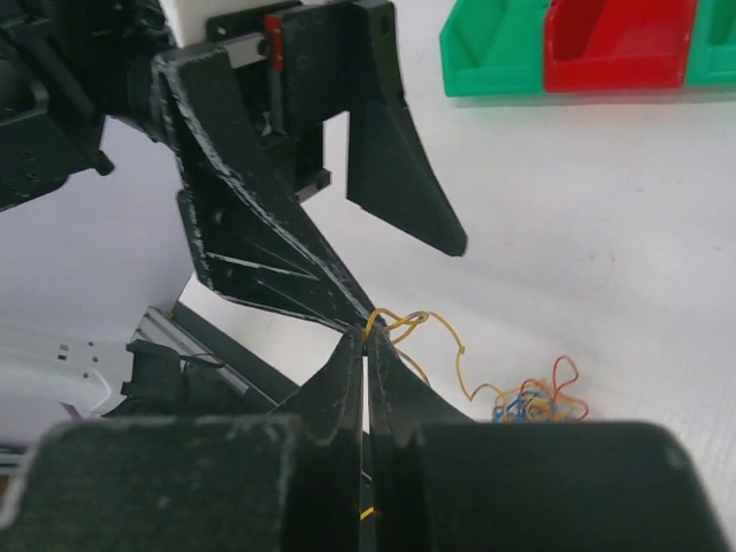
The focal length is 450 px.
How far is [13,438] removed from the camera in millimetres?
705

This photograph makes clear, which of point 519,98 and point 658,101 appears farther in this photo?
point 519,98

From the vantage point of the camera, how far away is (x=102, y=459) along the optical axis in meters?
0.032

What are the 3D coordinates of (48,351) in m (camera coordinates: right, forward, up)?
(-0.297, 0.411, -0.064)

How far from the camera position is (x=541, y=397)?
36.4 cm

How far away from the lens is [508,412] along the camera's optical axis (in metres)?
0.374

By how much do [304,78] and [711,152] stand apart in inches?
13.96

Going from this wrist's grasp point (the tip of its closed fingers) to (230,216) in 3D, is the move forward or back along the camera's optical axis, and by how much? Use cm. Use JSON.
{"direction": "forward", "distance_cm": 2.9}

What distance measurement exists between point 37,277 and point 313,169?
65.1 cm

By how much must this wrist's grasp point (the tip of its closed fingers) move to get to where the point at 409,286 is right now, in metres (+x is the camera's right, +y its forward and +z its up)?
(0.045, 0.335, 0.012)

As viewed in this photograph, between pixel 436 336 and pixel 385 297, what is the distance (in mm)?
82

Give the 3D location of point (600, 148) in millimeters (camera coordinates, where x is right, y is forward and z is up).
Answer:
(218, 419, 125)

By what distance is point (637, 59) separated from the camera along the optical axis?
1.254 feet

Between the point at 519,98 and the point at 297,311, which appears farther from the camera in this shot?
the point at 519,98

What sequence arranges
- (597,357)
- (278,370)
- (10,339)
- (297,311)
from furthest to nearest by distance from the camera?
(278,370) > (10,339) > (597,357) > (297,311)

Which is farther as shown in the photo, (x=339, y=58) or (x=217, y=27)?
(x=339, y=58)

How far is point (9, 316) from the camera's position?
26.28 inches

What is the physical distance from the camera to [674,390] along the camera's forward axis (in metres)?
0.315

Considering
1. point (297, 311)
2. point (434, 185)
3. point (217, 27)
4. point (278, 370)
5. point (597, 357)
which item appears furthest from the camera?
point (278, 370)

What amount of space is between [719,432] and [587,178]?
0.765ft

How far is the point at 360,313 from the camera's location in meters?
0.175

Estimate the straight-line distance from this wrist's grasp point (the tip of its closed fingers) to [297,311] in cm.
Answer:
4.7

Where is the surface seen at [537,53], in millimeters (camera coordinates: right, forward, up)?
(191, 505, 260)

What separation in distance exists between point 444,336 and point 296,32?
1.055ft

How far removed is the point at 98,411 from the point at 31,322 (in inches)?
13.63

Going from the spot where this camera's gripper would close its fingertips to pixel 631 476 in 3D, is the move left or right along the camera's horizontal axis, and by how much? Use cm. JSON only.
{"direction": "right", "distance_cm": 1.9}

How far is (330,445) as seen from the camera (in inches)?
1.61
